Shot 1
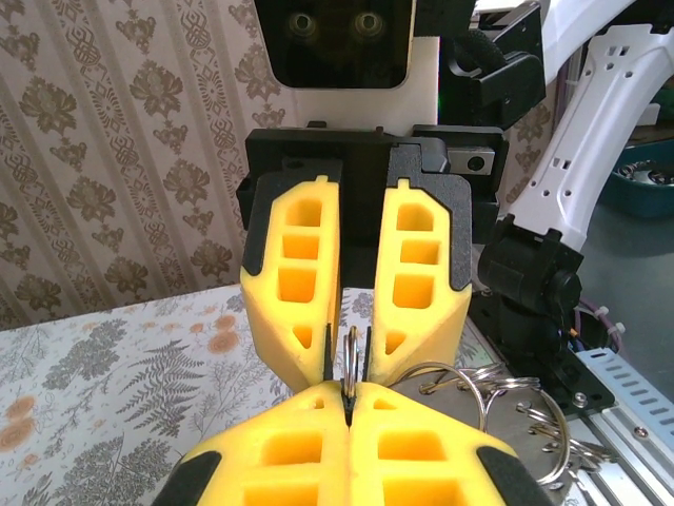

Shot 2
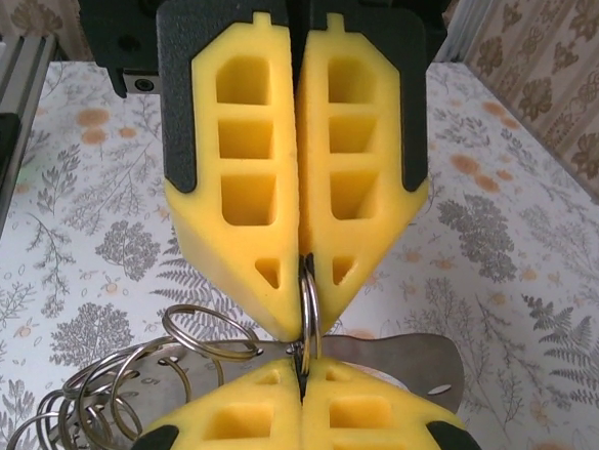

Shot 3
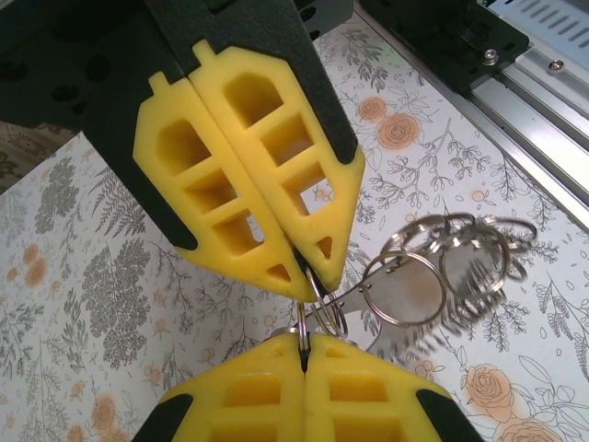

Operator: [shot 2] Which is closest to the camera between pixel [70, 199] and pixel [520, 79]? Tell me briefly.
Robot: Pixel [70, 199], by the look of it.
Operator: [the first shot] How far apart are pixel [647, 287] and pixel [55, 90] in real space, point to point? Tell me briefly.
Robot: Somewhere around 80.9 centimeters.
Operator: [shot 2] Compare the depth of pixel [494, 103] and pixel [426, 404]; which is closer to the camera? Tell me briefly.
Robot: It's pixel [426, 404].
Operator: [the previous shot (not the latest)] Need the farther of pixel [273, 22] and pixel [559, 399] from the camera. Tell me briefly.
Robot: I'd go with pixel [559, 399].
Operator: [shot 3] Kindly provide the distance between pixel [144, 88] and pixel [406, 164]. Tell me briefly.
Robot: Close to 27.7 centimeters.
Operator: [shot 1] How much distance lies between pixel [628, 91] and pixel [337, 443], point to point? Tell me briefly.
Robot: Around 40.1 centimeters, point to point.
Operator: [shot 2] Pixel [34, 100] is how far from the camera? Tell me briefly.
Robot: Somewhere near 51.4 centimeters.
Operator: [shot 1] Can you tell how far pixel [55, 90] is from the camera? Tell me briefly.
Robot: Pixel [55, 90] sits about 52.7 centimeters away.
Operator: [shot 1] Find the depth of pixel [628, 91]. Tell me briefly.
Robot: Looks like 33.9 centimeters.
